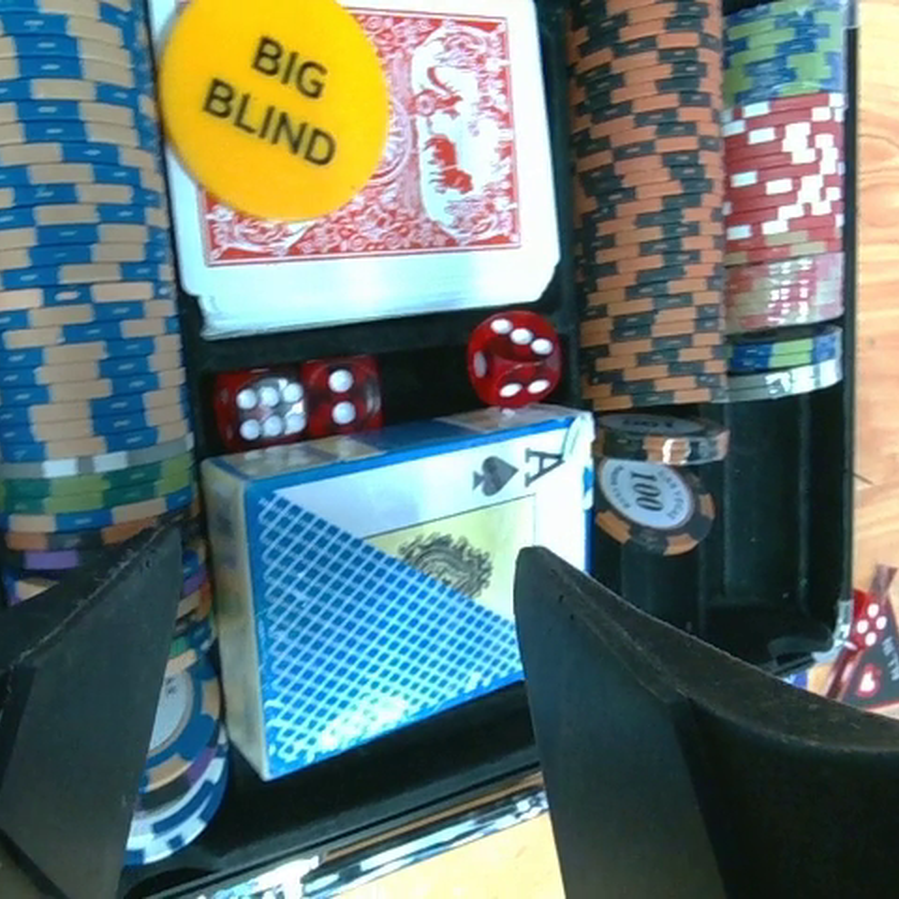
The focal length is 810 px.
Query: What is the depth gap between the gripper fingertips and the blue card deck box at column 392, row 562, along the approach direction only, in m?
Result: 0.012 m
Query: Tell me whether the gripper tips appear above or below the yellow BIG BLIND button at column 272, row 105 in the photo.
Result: below
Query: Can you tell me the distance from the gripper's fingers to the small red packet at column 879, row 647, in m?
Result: 0.273 m
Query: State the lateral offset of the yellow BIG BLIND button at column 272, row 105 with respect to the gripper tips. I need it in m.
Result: 0.016 m left
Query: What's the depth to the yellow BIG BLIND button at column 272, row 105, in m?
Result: 0.163 m
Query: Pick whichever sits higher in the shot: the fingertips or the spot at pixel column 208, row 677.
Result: the fingertips
